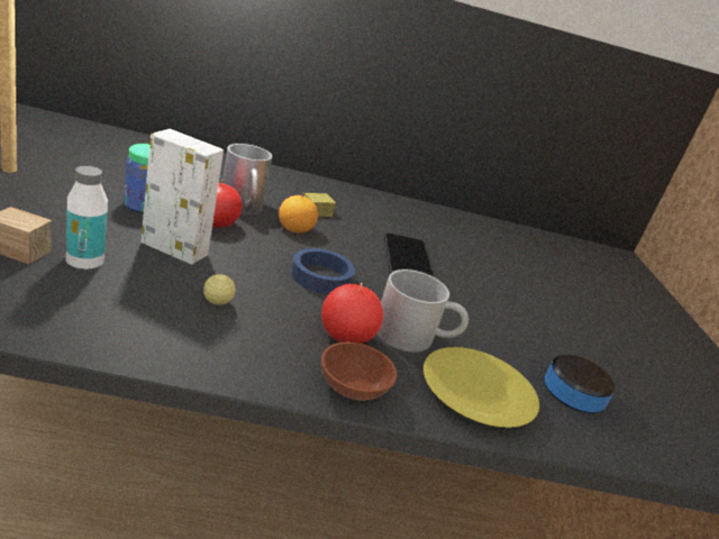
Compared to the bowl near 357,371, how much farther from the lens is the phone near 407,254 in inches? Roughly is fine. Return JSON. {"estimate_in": 13}
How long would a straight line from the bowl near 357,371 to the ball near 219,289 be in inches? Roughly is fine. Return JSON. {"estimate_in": 8}
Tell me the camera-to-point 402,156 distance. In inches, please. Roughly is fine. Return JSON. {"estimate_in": 51}
